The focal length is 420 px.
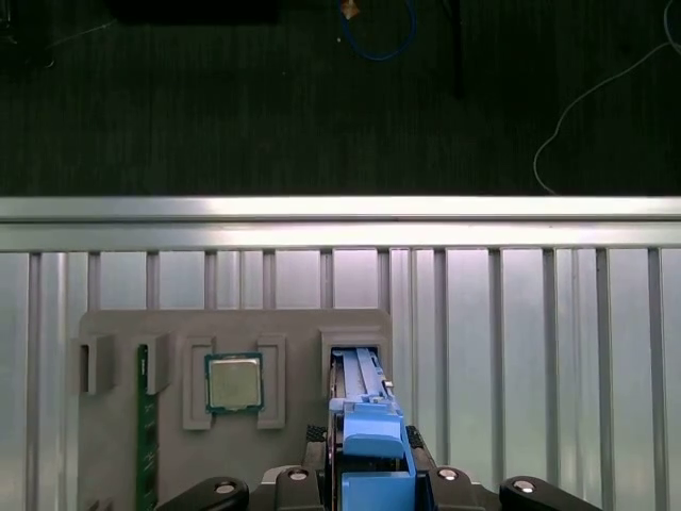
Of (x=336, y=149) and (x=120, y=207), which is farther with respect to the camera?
(x=336, y=149)

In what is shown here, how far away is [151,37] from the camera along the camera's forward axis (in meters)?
1.101

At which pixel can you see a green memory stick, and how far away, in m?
(143, 425), 0.255 m

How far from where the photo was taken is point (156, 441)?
27.1cm

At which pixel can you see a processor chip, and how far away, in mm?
(233, 383), 265 mm

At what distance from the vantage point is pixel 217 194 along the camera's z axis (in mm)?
1100

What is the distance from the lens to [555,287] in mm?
301

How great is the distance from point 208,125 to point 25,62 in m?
0.498

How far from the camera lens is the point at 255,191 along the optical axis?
1.104 m

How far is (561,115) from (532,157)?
14.4 cm

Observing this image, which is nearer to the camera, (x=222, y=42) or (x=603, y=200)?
(x=603, y=200)

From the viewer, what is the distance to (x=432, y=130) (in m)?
1.127

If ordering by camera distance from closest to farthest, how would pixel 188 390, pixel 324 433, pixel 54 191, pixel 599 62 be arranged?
pixel 324 433 → pixel 188 390 → pixel 54 191 → pixel 599 62

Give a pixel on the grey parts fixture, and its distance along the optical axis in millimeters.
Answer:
(287,325), 280 millimeters

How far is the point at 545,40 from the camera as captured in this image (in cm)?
115.2

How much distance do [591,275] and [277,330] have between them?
0.227 metres

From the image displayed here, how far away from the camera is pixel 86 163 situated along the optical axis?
108.6 cm

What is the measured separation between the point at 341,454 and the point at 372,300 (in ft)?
0.556

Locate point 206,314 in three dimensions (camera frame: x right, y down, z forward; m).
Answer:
(-0.088, 0.036, 0.278)

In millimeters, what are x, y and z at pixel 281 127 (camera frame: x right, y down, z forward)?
(-157, -351, 1110)
